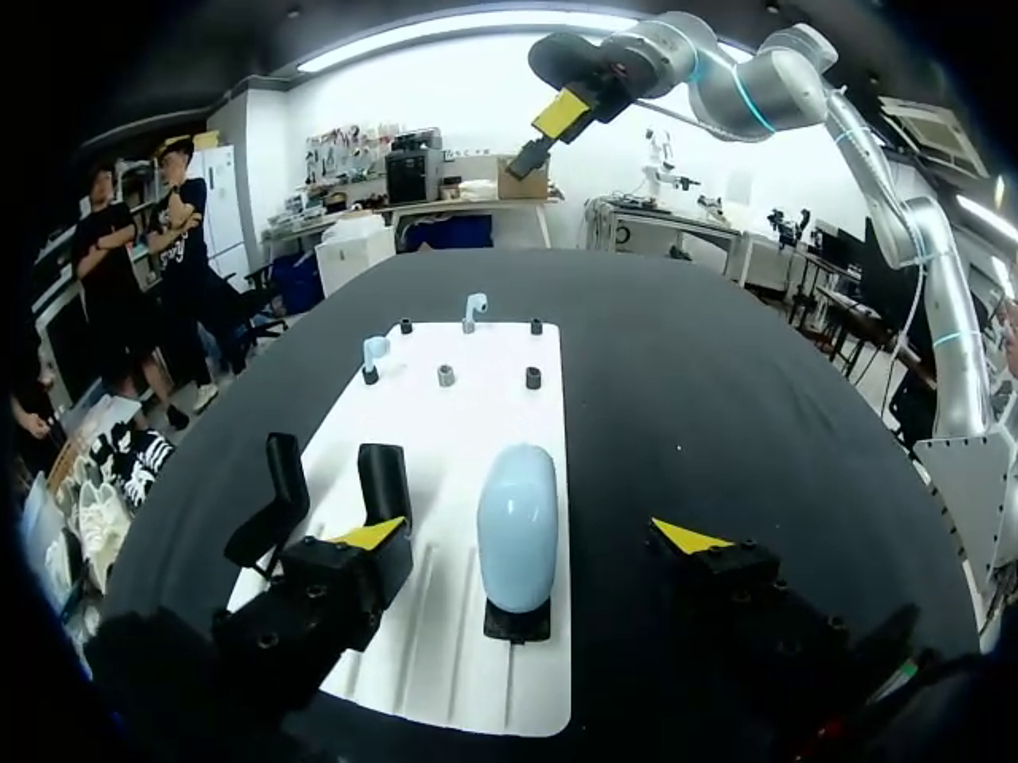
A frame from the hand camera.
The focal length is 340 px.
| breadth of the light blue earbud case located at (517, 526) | 23 mm |
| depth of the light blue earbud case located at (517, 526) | 88 mm |
